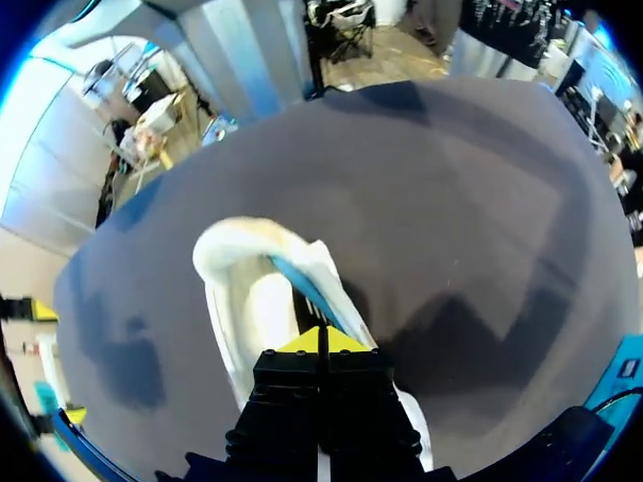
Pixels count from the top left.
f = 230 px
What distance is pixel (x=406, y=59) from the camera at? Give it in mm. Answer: 1436 mm.
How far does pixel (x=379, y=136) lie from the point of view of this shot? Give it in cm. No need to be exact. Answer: Pixel (x=379, y=136) sits about 25 cm away.
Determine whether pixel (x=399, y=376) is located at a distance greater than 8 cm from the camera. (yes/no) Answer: Yes.
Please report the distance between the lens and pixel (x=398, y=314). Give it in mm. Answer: Looks like 190 mm.
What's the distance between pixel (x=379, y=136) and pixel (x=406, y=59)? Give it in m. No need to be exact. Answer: 2.05 m or so.
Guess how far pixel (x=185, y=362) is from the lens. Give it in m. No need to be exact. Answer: It's 0.20 m away.
